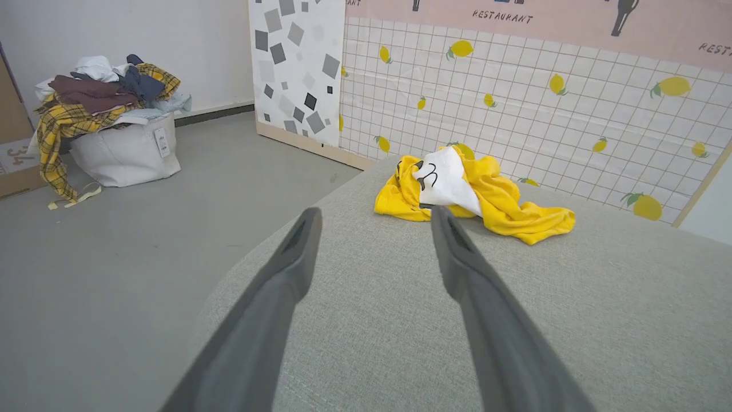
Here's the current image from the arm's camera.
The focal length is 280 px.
* **farther object (the spot at pixel (245, 314) | the spot at pixel (645, 31)):** the spot at pixel (645, 31)
* **farther object (the spot at pixel (287, 48) | the spot at pixel (343, 293)):** the spot at pixel (287, 48)
* **farther object (the spot at pixel (494, 92) | the spot at pixel (541, 311)):** the spot at pixel (494, 92)
* **line length the spot at pixel (199, 171) to the spot at pixel (343, 293):** 114.7 cm
* **measured distance the spot at pixel (245, 314) to the spot at pixel (645, 31):** 108.0 cm
* **estimated depth of the spot at pixel (199, 171):** 117.4 cm
